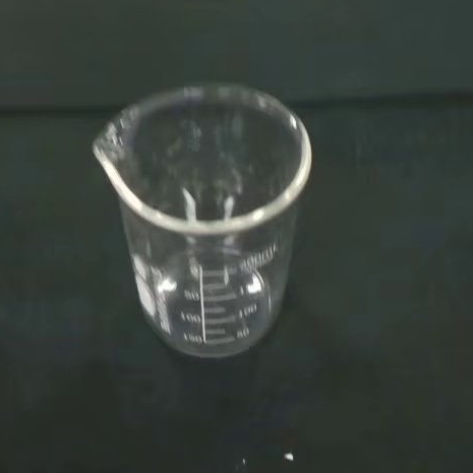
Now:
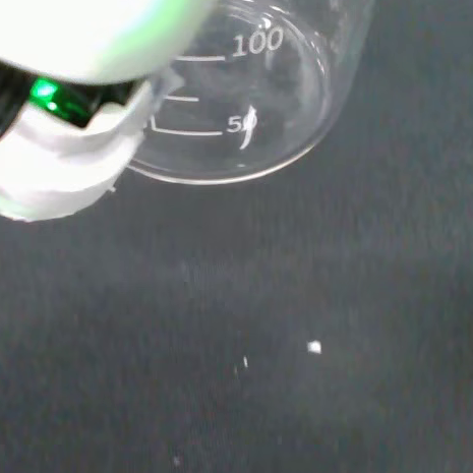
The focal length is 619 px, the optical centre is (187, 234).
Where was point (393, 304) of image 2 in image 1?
[347, 433]
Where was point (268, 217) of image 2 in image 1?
[273, 350]
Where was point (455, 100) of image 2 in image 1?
[429, 253]
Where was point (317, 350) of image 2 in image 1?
[291, 458]
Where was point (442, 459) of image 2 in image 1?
out of view
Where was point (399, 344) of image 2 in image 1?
[345, 464]
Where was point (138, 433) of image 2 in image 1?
out of view
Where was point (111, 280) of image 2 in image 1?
[163, 392]
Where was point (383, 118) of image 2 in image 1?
[371, 266]
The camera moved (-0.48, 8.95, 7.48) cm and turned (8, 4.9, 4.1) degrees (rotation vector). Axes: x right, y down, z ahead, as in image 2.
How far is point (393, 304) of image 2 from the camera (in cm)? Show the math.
Match in image 1: (347, 433)
Lens distortion: small
Corrected for the turn = (347, 433) rotated by (-8, -4.9, -4.1) degrees = (316, 518)
Disparity in y = 518 - 304 = 214 px
Pixels from centre = 518 - 234 = 284 px
Depth = (focal length * move down - pixels from centre * move ahead) / disparity = (619 * 8.95 - 284 * 7.48) / 214 = (5540.05 - 2124.32) / 214 = 3415.73 / 214 = 16.0 cm
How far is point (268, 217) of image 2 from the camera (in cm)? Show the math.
Match in image 1: (273, 350)
Lens distortion: small
Corrected for the turn = (273, 350) rotated by (-8, -4.9, -4.1) degrees = (233, 436)
Disparity in y = 436 - 217 = 219 px
Pixels from centre = 436 - 234 = 202 px
Depth = (focal length * move down - pixels from centre * move ahead) / disparity = (619 * 8.95 - 202 * 7.48) / 219 = (5540.05 - 1510.96) / 219 = 4029.09 / 219 = 18.4 cm
